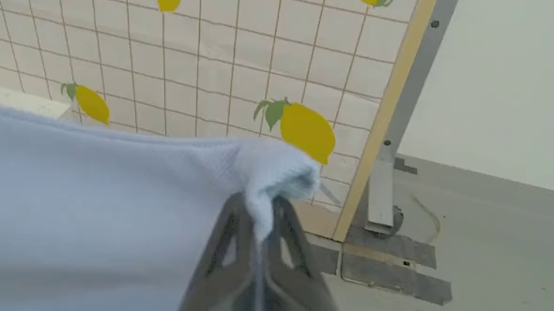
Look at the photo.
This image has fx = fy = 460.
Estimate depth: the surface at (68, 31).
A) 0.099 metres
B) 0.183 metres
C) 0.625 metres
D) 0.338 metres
C
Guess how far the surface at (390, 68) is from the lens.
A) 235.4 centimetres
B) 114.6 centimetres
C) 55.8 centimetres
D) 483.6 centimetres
C
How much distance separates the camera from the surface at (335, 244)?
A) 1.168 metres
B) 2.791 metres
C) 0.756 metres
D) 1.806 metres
C
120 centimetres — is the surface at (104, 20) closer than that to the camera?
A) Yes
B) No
A
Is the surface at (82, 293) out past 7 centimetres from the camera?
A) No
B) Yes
B
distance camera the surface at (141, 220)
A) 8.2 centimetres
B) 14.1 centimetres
B
